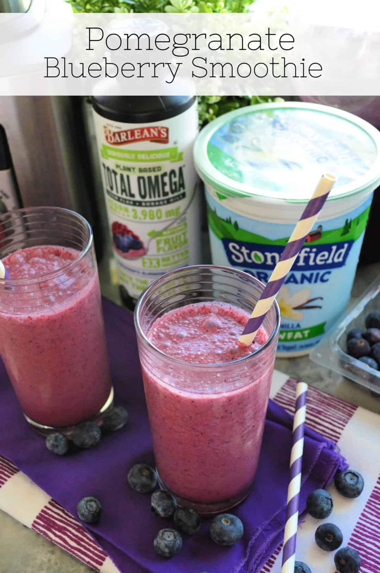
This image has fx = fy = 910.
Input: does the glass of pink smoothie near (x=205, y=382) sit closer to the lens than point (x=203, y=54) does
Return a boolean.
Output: True
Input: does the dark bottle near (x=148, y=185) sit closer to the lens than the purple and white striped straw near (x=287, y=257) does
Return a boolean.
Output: False
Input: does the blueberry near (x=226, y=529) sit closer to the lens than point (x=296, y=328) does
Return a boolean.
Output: True
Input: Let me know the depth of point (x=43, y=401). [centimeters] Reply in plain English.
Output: From where the picture was taken, point (x=43, y=401) is about 59.2 centimeters away.
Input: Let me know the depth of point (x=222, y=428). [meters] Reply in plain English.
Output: Point (x=222, y=428) is at a depth of 0.516 meters.
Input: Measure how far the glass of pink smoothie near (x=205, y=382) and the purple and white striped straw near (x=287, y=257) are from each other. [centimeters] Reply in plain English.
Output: The distance separating the glass of pink smoothie near (x=205, y=382) and the purple and white striped straw near (x=287, y=257) is roughly 8.2 centimeters.
